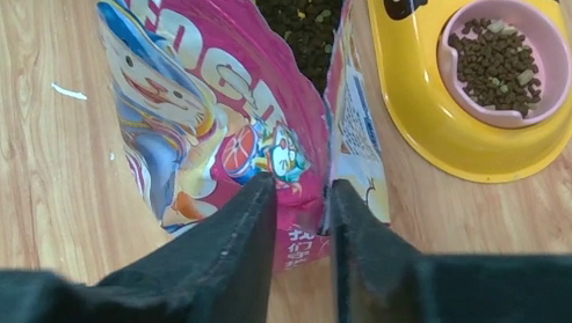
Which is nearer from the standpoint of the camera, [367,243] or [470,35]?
[367,243]

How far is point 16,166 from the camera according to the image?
434 mm

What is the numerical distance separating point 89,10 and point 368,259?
459mm

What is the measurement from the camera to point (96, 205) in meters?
0.43

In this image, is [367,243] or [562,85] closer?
[367,243]

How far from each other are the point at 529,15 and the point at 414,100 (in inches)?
5.64

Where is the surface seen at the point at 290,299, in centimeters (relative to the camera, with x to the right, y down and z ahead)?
(0.5, 11.6, 43.1)

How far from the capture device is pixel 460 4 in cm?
45.6

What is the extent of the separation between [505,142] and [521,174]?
5.6 centimetres

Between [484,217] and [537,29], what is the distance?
19.0 cm

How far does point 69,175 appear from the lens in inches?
17.18

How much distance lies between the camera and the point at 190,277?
0.08 metres

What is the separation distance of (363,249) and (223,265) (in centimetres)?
2.5

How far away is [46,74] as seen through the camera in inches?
17.81

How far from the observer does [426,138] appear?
0.46 metres

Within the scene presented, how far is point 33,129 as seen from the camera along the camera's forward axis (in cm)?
44.2

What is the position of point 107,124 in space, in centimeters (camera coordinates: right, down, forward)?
(-15.6, -3.3, 44.8)

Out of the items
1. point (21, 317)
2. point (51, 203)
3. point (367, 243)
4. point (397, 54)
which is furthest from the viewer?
point (397, 54)

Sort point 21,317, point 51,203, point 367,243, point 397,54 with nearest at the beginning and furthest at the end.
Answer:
point 21,317
point 367,243
point 51,203
point 397,54

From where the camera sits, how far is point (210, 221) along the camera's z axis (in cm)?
11.0

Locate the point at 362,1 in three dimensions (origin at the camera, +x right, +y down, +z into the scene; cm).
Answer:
(7.9, -16.4, 49.7)

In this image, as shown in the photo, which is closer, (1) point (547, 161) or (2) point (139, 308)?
(2) point (139, 308)

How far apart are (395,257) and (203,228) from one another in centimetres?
4.2
